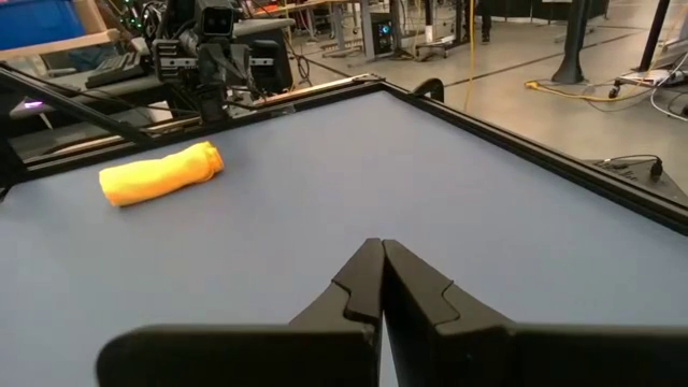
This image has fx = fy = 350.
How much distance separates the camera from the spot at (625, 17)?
389.3 centimeters.
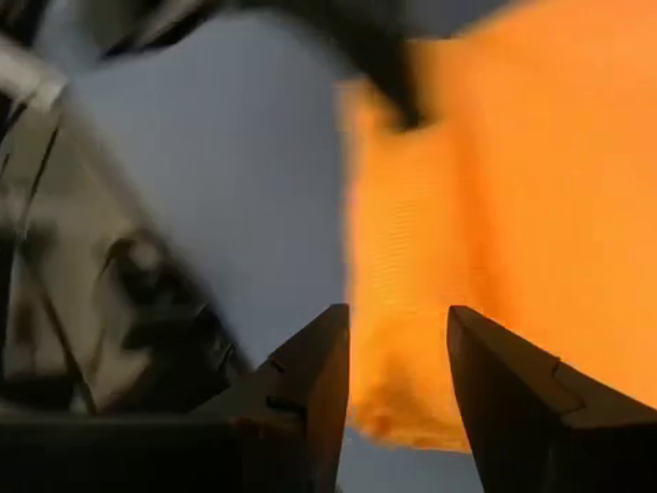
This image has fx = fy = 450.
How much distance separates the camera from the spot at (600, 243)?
14.8 centimeters.
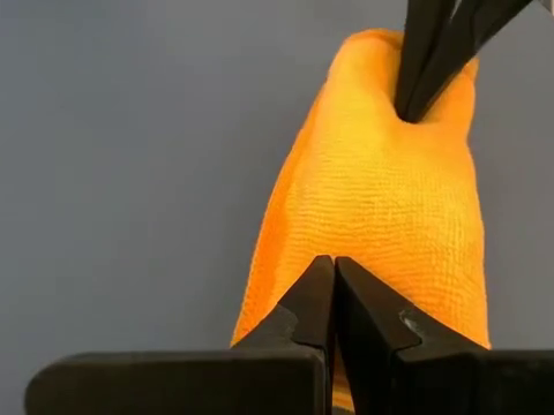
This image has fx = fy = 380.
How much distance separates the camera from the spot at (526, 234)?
16.4 centimeters.
